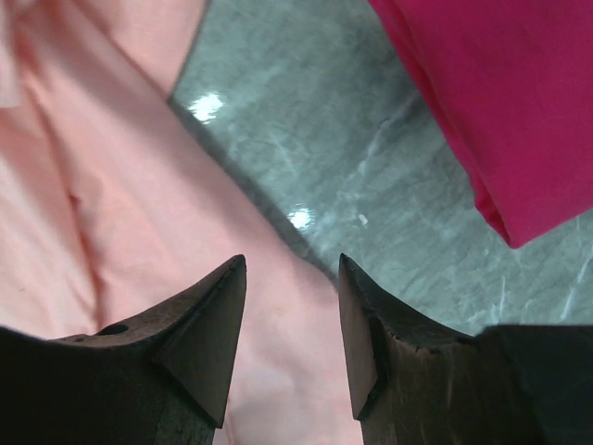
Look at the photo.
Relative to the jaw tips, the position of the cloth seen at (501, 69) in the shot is higher.
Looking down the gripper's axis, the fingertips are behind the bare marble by 89 millimetres.
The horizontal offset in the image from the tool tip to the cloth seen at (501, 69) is 83 millimetres to the right.
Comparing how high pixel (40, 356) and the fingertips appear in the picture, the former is lower.
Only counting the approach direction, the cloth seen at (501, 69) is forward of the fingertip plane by 57 millimetres.
